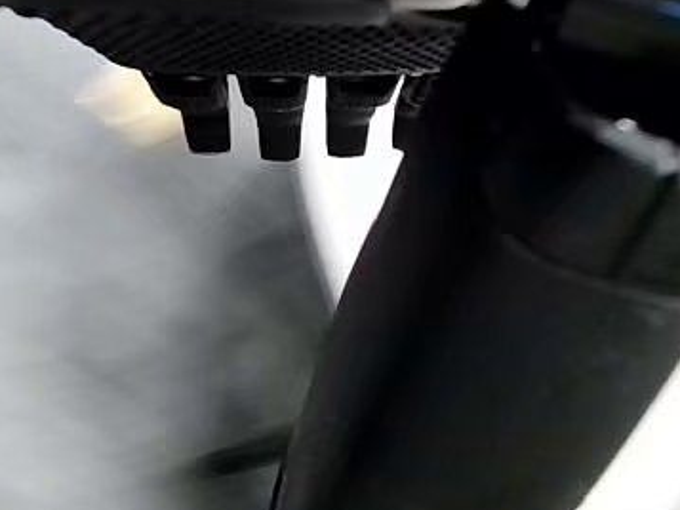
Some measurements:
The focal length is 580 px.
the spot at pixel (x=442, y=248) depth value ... 6 cm
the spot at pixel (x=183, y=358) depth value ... 83 cm
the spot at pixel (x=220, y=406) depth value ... 84 cm
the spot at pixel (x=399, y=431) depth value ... 7 cm
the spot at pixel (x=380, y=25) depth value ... 7 cm
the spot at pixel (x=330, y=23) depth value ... 7 cm
